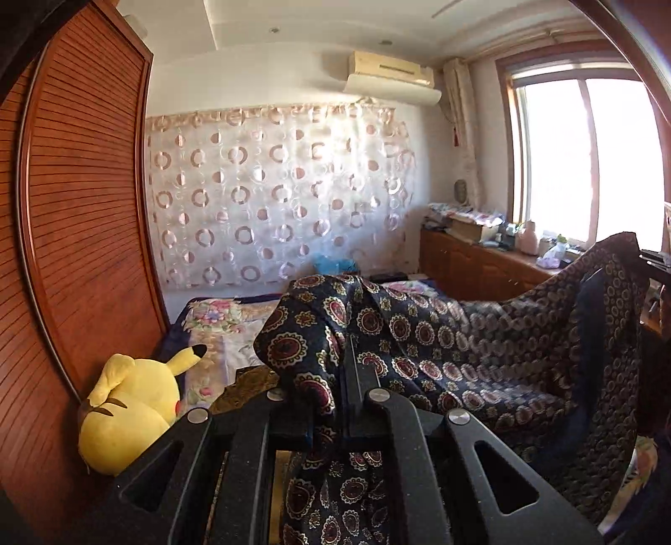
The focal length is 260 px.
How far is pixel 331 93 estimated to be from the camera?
5.241 ft

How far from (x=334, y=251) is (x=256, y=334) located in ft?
3.737

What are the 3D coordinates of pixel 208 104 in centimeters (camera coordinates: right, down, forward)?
(-87.1, -128.5, 140.1)

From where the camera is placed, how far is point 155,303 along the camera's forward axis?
3.095 feet

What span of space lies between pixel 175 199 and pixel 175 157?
1.041ft

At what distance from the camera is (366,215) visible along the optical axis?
1.988m

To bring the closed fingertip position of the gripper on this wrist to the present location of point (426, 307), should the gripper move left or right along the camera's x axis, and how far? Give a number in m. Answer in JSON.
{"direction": "right", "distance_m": 0.062}

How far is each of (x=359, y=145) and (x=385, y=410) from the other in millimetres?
2041

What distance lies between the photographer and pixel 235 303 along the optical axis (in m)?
1.285

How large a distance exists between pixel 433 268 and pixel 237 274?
1584mm

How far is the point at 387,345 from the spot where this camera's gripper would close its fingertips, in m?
0.037

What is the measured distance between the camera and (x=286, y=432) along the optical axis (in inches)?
2.51

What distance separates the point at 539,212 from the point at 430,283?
1022 millimetres

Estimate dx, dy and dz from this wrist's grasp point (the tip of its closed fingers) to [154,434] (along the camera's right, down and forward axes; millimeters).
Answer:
(-358, 278, 242)

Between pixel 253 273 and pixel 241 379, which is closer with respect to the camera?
pixel 241 379

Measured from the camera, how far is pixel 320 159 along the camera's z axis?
1766 millimetres

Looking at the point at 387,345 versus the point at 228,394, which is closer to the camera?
the point at 387,345

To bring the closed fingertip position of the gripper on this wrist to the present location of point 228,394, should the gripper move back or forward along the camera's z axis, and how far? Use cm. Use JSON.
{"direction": "forward", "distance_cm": 22.4}

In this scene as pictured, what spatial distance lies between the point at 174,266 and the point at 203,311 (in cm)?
83.6

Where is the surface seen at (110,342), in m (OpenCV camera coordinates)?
(-0.651, 0.181, 0.551)

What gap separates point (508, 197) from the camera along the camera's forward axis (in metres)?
1.538

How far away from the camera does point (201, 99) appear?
4.496 feet

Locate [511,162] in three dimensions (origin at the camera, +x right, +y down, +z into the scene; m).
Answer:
(1.359, -0.890, 1.421)

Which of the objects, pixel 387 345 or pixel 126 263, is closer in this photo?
pixel 387 345

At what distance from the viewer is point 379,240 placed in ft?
6.812

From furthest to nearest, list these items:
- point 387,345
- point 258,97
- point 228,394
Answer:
point 258,97 → point 228,394 → point 387,345

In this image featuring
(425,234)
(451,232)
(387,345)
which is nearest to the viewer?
(387,345)
